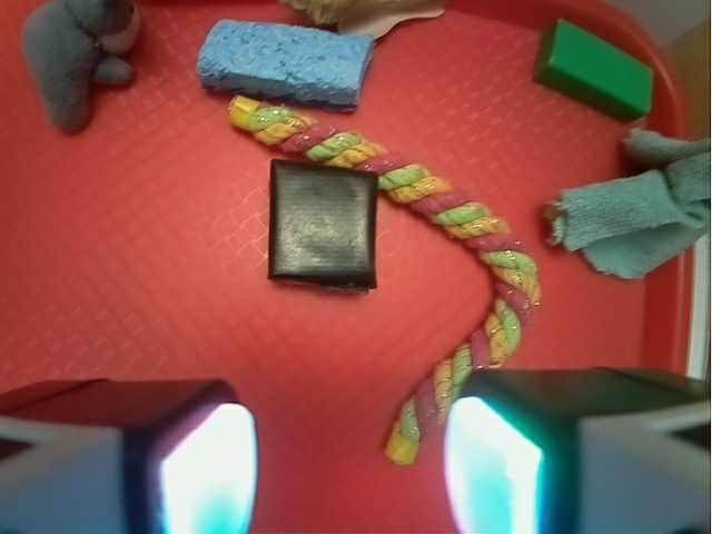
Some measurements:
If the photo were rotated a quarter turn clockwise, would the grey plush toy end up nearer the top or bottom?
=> top
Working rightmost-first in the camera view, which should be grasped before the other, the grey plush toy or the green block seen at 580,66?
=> the green block
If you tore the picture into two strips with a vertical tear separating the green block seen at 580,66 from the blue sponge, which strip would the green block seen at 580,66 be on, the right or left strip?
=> right
